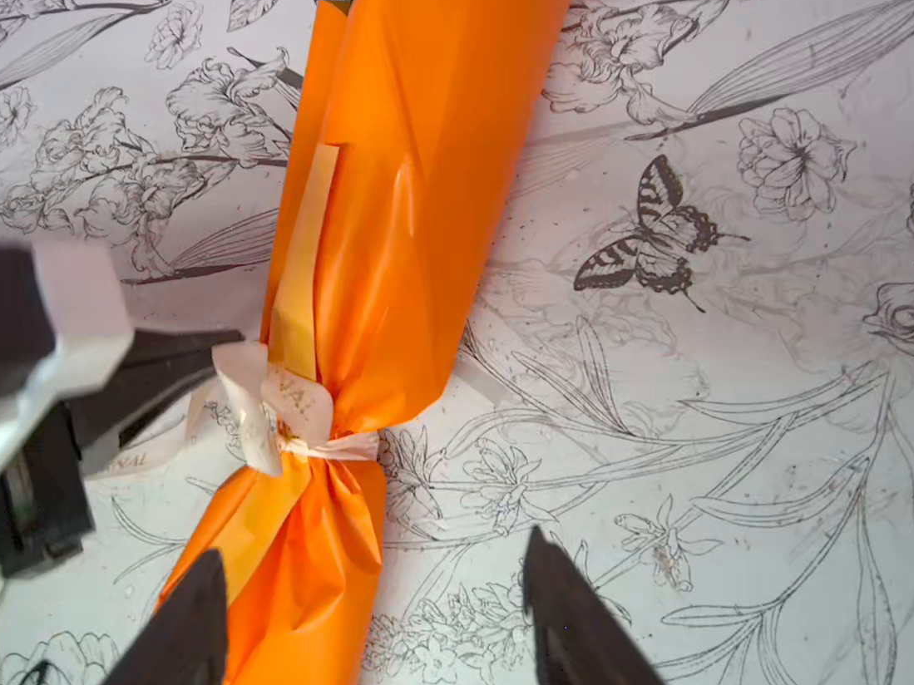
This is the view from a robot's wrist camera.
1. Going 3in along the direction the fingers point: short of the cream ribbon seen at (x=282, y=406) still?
Yes
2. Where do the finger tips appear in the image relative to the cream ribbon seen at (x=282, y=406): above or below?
The finger tips appear below the cream ribbon seen at (x=282, y=406) in the image.
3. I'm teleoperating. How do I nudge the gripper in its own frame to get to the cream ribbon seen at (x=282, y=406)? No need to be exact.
Measured from the fingertips in gripper coordinates, the cream ribbon seen at (x=282, y=406) lies 2in left, 4in down and 6in forward.
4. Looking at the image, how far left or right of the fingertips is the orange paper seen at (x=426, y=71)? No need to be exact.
Taken left-right from the claw, the orange paper seen at (x=426, y=71) is located 1in right.
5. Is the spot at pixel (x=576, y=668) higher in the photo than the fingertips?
No.
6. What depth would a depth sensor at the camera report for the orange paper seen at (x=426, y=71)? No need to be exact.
The distance from the camera to the orange paper seen at (x=426, y=71) is 10in.
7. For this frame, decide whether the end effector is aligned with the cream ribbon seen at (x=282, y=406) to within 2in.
No
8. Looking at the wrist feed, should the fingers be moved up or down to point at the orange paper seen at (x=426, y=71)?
To be aimed dead at the orange paper seen at (x=426, y=71), I should move in my camera view up.
